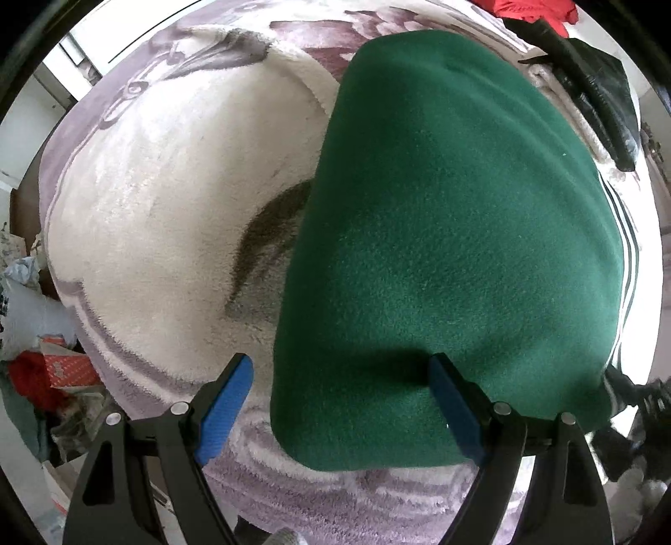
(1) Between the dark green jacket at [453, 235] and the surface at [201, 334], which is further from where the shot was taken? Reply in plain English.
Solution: I'd go with the surface at [201, 334].
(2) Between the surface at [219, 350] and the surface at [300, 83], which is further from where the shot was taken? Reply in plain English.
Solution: I'd go with the surface at [300, 83].
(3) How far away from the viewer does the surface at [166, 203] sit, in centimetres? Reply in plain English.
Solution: About 17.7cm from the camera.
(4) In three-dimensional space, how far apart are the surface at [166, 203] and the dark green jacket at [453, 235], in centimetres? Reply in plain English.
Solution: Around 21.9cm.
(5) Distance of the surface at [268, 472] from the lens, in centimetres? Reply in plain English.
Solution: Looks like 15.5cm.
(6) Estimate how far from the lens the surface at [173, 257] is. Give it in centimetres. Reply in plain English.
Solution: About 17.1cm.
